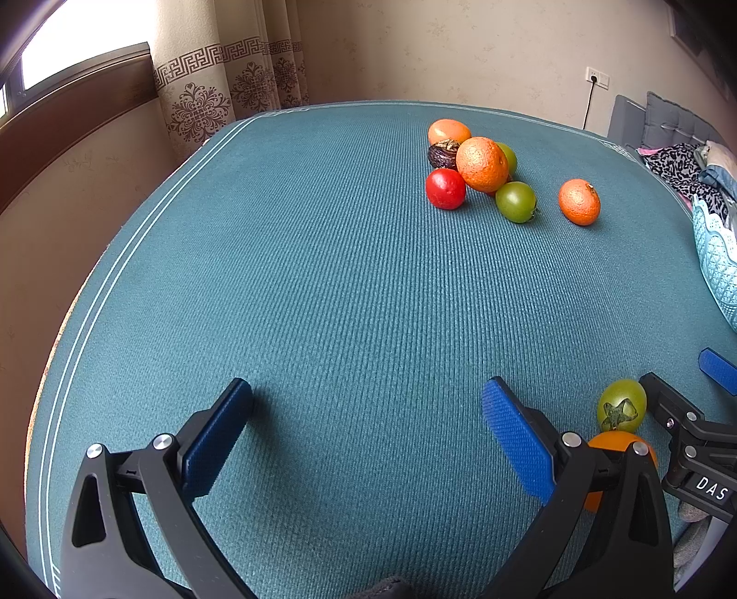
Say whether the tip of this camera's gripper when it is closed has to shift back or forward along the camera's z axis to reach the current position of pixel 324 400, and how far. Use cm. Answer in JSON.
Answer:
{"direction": "back", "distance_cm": 2.1}

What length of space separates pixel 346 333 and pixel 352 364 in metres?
0.016

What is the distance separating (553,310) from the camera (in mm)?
130

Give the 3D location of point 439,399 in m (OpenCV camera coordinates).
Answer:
(0.030, 0.039, 0.108)

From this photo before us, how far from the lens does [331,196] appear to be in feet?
0.641

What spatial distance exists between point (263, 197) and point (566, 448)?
0.234 metres

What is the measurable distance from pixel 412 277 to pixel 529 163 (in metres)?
0.220

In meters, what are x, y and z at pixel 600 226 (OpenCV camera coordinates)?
(0.205, -0.067, 0.176)

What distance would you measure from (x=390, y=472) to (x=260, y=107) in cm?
78.1

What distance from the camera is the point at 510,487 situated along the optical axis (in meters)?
0.083

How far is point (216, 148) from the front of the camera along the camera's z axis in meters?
0.286

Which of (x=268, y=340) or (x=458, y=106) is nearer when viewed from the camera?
(x=268, y=340)

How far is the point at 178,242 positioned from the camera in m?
0.179

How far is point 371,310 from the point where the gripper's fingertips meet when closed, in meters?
0.032

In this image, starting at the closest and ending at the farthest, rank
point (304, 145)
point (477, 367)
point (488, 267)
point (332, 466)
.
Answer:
1. point (332, 466)
2. point (477, 367)
3. point (488, 267)
4. point (304, 145)

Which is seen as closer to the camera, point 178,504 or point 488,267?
point 178,504

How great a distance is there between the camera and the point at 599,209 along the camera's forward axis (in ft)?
0.505

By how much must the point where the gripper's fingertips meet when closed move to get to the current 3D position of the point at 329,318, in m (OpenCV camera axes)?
(-0.017, -0.028, 0.003)

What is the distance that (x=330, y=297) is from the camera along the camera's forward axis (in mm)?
141

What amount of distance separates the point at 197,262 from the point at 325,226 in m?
0.089

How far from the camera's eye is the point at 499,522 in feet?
0.245

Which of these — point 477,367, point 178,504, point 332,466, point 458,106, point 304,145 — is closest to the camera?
point 178,504

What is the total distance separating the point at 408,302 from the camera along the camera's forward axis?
0.452 ft

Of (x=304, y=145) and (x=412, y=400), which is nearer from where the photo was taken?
(x=412, y=400)

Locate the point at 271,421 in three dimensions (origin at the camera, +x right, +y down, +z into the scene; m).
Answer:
(-0.039, 0.049, 0.104)

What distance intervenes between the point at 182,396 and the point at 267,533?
74 millimetres

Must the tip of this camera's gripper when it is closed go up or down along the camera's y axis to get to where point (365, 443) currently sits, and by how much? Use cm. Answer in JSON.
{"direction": "down", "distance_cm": 1.9}
